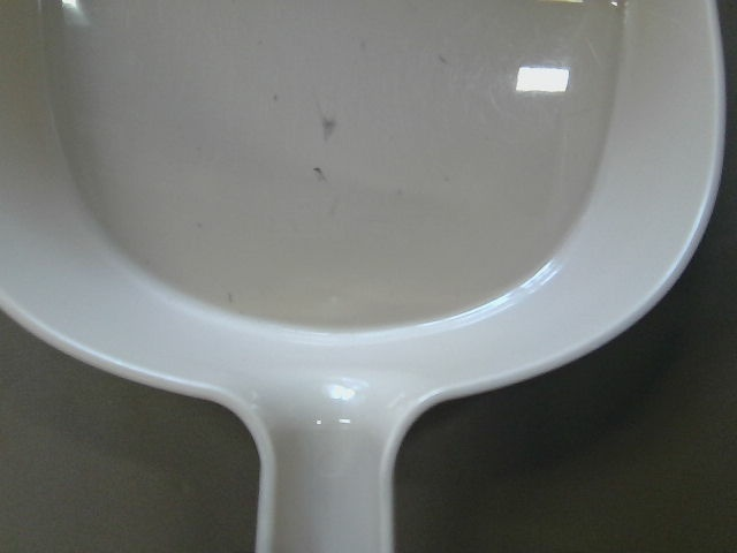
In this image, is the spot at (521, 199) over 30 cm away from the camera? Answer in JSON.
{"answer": false}

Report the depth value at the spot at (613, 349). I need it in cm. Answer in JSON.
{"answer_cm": 18.7}

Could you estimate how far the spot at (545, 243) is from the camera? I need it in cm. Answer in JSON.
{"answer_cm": 18.6}

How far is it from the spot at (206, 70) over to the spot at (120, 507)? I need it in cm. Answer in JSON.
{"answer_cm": 14.6}

